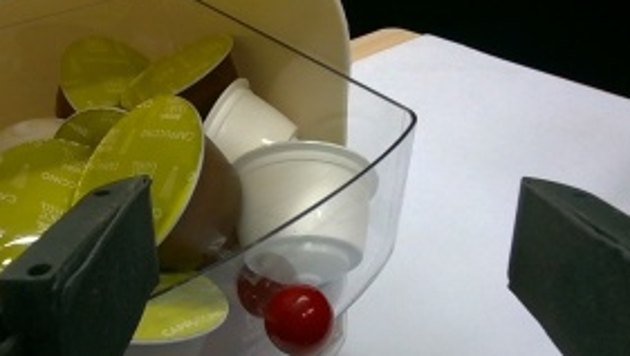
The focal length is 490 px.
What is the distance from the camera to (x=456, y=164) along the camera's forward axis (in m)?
0.394

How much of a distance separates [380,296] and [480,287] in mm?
60

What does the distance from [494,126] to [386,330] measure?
9.52 inches

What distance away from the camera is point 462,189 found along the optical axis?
14.55 inches

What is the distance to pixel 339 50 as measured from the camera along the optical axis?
16.0 centimetres

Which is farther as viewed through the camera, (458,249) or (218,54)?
(458,249)

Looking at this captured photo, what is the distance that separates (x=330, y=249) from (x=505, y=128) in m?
0.341

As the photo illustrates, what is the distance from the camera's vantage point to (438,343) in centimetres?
26.5

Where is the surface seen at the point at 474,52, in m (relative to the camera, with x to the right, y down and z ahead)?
(0.184, -0.145, 0.567)

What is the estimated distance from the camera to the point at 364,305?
0.940 ft

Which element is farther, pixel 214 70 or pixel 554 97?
pixel 554 97

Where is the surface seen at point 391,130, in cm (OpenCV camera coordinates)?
(2.4, -1.5, 15.7)

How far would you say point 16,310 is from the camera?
2.45 inches

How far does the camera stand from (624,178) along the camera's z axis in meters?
0.370

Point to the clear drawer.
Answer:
(348, 180)

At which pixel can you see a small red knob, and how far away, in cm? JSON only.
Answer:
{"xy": [299, 314], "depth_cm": 12.0}

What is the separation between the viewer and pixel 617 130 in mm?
422

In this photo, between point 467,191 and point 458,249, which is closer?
point 458,249

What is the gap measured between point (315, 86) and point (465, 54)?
44.3 centimetres
